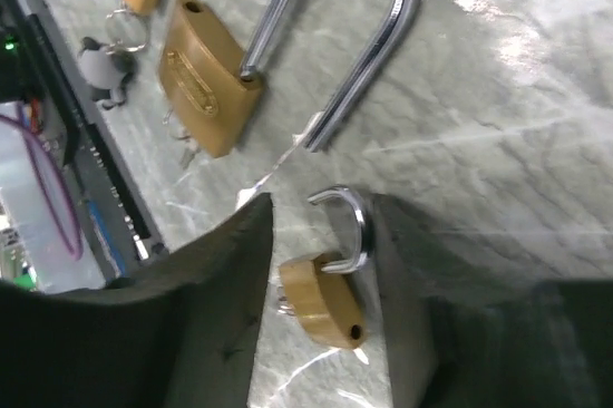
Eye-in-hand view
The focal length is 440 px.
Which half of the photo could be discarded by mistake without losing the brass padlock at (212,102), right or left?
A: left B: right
B
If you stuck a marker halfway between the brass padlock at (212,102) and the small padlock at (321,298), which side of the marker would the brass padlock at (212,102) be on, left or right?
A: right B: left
B
